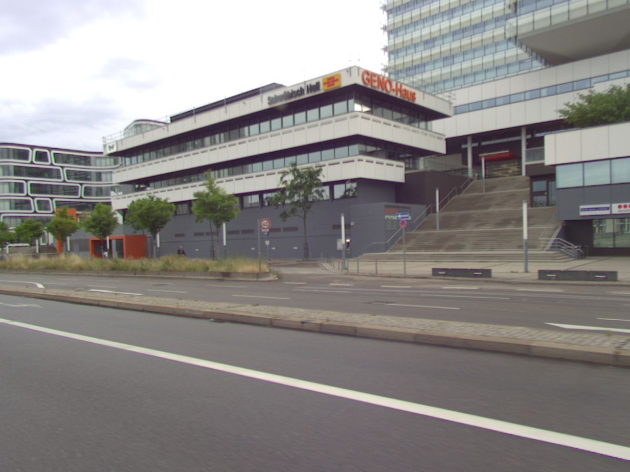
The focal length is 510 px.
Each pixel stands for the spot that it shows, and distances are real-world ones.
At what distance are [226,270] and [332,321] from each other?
859 inches

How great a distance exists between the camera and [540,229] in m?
40.6

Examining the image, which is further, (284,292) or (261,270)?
(261,270)

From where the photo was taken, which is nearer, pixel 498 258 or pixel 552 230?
pixel 498 258

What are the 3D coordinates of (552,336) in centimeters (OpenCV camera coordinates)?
(331, 136, 711)

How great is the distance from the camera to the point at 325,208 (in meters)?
52.9

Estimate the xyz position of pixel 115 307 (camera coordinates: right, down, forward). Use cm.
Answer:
(-523, 184, 1332)

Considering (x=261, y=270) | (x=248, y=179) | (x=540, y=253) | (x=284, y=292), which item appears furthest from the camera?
(x=248, y=179)

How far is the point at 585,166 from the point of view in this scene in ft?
126

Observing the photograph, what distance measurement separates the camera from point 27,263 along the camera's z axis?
52.0m

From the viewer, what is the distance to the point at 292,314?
10.1 meters

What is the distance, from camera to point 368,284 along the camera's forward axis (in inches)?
897

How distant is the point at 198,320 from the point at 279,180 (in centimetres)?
4537

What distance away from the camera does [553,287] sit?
18707mm

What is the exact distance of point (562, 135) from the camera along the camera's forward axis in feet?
127

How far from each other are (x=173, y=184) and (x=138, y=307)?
189 ft

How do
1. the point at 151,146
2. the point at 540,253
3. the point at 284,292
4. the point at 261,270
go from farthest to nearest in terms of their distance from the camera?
the point at 151,146
the point at 540,253
the point at 261,270
the point at 284,292

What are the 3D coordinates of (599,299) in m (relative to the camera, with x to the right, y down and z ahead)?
(7.90, 1.71, 14.19)

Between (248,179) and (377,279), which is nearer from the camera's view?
(377,279)

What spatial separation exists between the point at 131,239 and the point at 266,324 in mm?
68149

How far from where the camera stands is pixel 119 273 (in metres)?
37.7

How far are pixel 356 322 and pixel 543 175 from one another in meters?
43.2

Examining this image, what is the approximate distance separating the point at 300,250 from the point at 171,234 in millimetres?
25230
